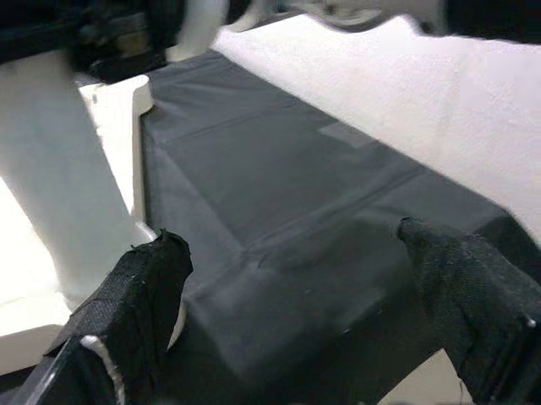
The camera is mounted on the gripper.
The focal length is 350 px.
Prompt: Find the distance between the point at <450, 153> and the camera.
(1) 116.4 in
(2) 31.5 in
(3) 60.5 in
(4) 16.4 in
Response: (4) 16.4 in

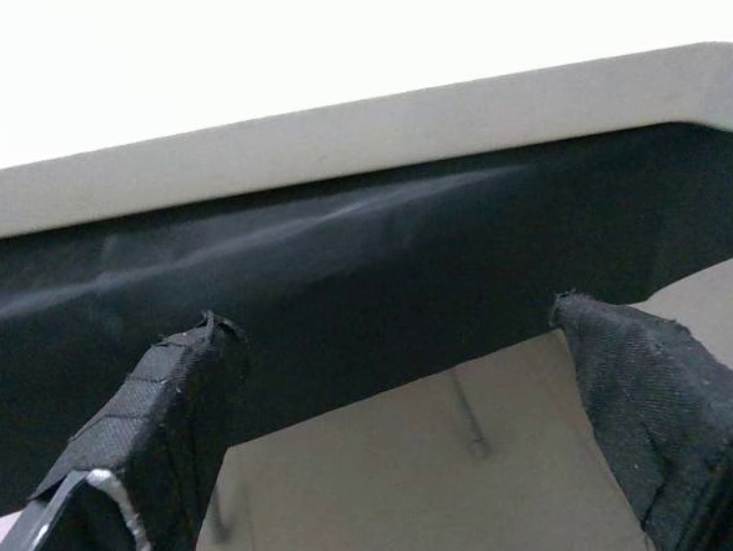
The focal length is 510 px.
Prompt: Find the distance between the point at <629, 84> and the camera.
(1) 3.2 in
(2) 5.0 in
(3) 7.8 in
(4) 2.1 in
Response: (3) 7.8 in

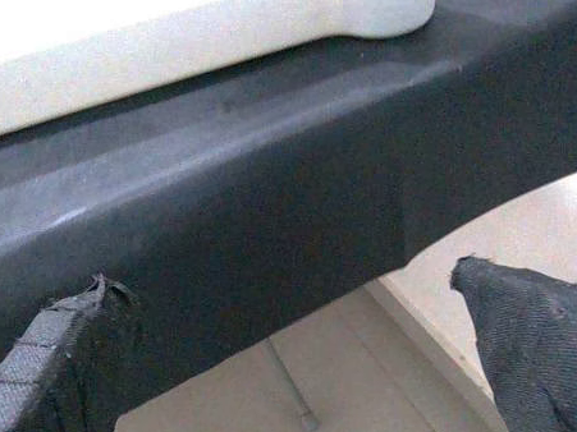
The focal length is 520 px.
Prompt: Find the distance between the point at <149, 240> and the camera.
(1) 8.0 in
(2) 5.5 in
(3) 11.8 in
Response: (1) 8.0 in

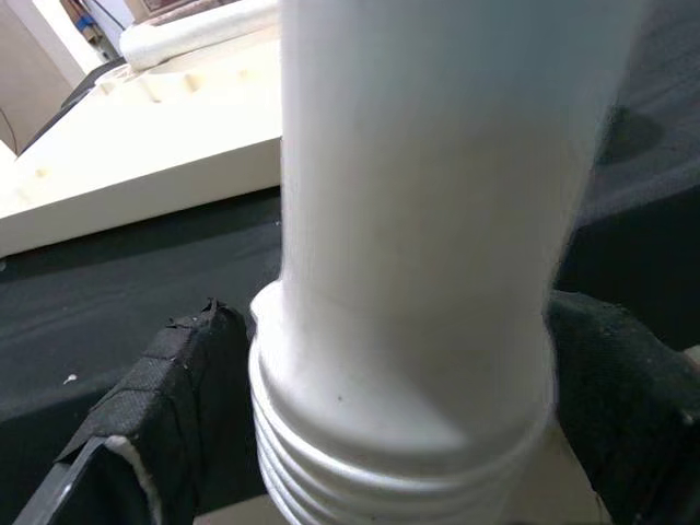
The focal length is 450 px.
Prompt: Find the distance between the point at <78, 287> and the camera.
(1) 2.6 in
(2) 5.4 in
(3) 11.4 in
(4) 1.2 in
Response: (3) 11.4 in

